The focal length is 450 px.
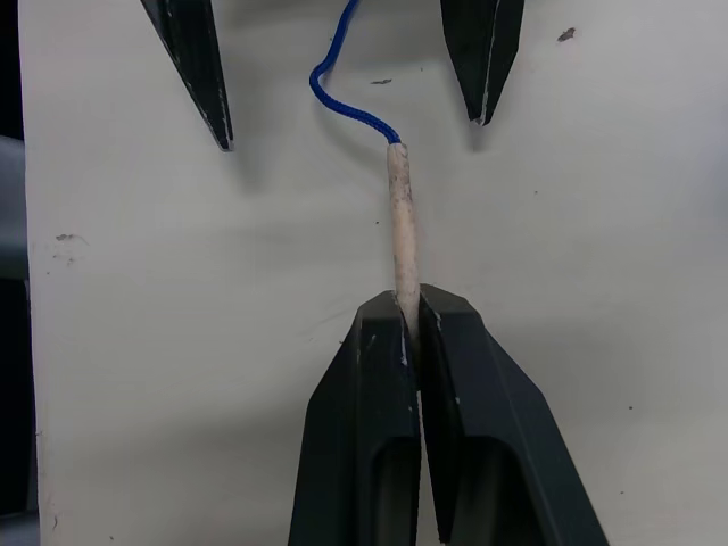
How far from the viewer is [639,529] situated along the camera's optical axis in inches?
3.79

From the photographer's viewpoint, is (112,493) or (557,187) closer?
(112,493)

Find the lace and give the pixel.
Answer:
(397, 215)

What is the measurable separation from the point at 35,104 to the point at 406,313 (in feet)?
0.407

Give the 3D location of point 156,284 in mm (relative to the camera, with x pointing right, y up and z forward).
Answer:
(-52, -4, 112)

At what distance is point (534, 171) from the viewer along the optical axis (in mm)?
122

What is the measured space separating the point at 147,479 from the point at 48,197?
79 mm

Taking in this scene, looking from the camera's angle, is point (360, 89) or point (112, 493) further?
point (360, 89)

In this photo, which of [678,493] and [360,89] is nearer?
[678,493]

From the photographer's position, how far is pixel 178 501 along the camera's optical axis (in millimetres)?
97

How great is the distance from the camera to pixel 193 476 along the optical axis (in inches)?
3.86

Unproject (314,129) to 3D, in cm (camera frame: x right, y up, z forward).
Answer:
(-1.4, 3.9, 12.5)

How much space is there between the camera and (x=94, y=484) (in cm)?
9.8

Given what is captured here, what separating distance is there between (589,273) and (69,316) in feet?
0.431

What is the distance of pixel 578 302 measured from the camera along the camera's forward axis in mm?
111

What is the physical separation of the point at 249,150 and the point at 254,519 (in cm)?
9.1

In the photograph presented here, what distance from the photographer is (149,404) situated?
0.338ft

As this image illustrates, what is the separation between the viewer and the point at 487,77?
115mm
